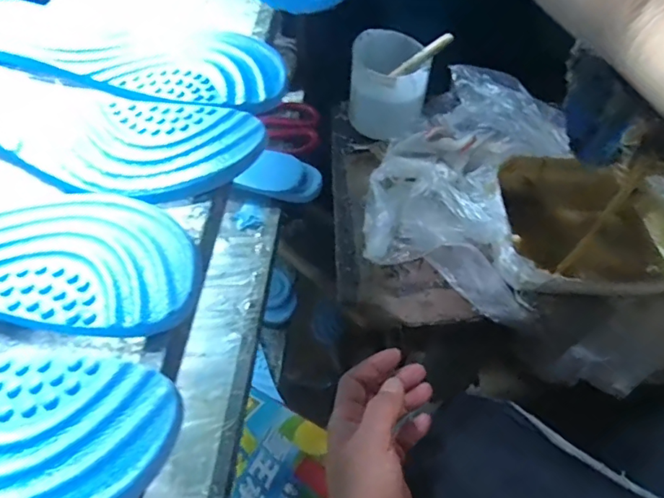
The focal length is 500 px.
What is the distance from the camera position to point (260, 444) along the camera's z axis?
0.49 meters

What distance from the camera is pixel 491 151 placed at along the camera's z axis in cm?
58.7

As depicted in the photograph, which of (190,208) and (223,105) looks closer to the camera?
(190,208)

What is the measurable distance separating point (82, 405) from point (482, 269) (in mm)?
358

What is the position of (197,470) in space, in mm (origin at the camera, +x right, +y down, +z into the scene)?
(-108, 178, 408)

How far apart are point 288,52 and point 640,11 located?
19.80 inches

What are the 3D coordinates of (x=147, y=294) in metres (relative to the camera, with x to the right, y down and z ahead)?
(-0.095, 0.024, 0.260)

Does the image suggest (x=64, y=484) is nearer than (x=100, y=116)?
Yes

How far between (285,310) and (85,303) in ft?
1.47

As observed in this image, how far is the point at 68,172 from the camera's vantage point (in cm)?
32.4

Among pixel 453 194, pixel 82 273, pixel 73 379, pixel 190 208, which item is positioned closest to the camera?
pixel 73 379

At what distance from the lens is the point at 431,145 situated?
1.761ft

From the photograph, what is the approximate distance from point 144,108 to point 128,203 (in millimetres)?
92

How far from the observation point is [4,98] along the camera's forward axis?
14.24 inches

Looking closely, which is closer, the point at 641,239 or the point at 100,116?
the point at 100,116

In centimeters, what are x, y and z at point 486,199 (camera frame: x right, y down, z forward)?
(14.5, -4.6, 47.0)

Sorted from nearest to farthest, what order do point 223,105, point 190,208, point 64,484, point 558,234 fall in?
point 64,484 < point 190,208 < point 223,105 < point 558,234

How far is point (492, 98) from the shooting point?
21.23 inches

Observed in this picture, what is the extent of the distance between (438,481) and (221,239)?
31.7cm

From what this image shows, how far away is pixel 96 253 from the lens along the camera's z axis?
0.28 meters

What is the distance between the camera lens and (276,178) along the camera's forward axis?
1.879ft

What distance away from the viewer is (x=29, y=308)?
0.26m

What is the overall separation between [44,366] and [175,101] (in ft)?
0.66
